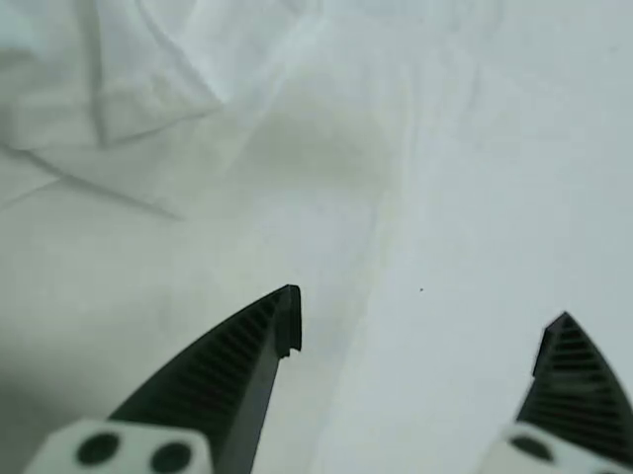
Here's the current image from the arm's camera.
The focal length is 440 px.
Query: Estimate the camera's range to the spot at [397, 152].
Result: 171 mm
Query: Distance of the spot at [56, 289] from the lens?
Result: 171 mm
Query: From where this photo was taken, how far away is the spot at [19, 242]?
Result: 166 mm
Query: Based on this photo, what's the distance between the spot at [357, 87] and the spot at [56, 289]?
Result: 137 mm
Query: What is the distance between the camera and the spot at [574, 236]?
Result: 186 mm
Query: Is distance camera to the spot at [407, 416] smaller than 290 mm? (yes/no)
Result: Yes
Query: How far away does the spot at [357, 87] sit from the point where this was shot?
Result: 164 mm
